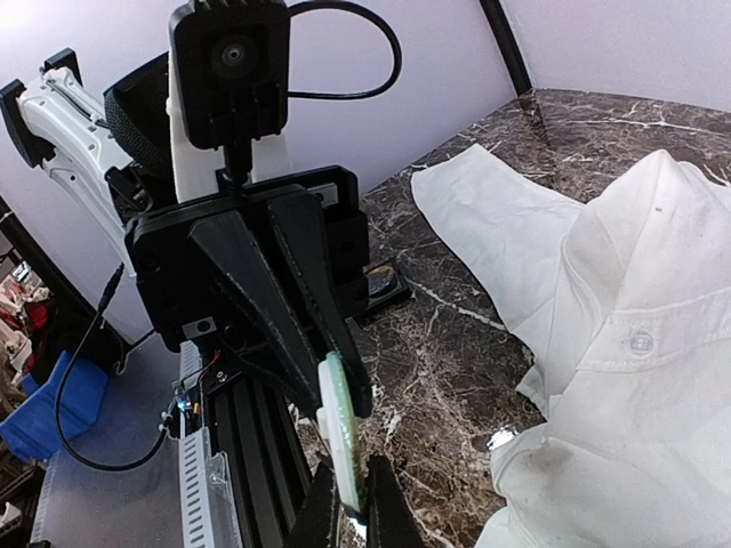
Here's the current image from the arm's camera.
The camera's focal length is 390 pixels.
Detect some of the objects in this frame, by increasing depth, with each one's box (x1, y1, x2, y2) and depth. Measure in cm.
- white shirt: [412, 145, 731, 548]; 15.3 cm
- blue plastic bin: [0, 352, 109, 462]; 49.1 cm

